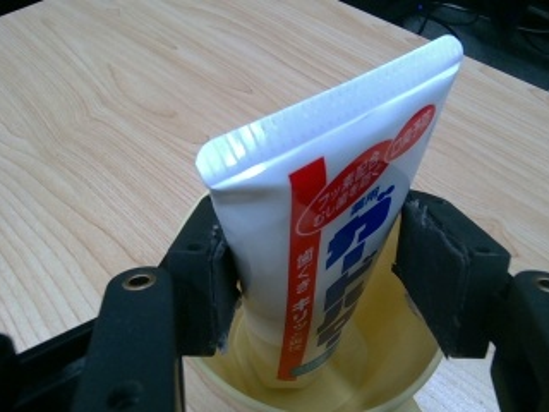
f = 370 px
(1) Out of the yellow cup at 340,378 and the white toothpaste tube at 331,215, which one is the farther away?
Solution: Given the yellow cup at 340,378 and the white toothpaste tube at 331,215, the farther one from the lens is the yellow cup.
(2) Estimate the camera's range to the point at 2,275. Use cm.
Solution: Along the camera's viewing axis, the point at 2,275 is 22.4 centimetres out.
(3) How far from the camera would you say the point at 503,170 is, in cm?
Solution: The point at 503,170 appears at a camera distance of 25.9 centimetres.
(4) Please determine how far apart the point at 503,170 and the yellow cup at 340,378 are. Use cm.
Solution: In the real scene, the point at 503,170 and the yellow cup at 340,378 are separated by 19.0 centimetres, point to point.
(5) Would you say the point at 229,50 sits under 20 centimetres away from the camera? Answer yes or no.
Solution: No
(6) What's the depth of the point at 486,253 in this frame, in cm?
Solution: The estimated depth of the point at 486,253 from the camera is 7.2 centimetres.
